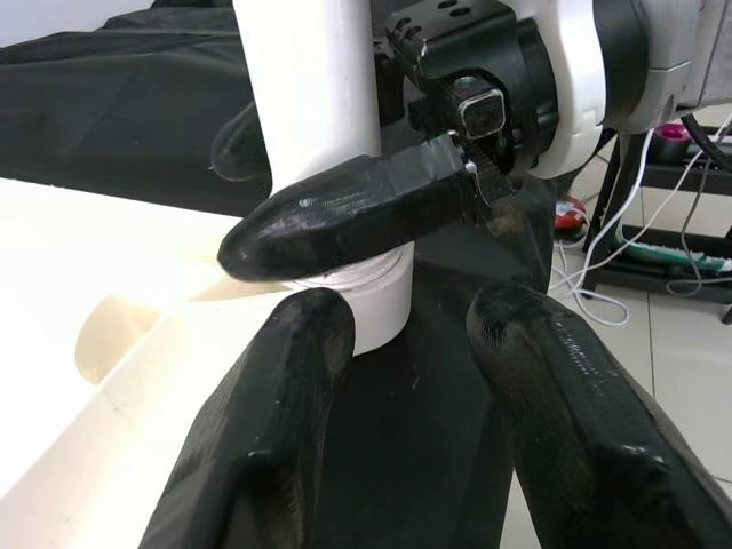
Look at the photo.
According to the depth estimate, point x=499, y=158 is 13.0 cm from the camera.
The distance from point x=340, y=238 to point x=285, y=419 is 6.6 cm.
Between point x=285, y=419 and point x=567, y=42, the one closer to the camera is point x=285, y=419.
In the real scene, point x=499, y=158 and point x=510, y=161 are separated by 0.3 cm, point to point.
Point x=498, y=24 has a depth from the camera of 12.2 cm.
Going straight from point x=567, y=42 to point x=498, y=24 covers 1.8 cm.
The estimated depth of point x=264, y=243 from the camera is 12.0 cm.
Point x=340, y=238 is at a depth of 11.8 cm.
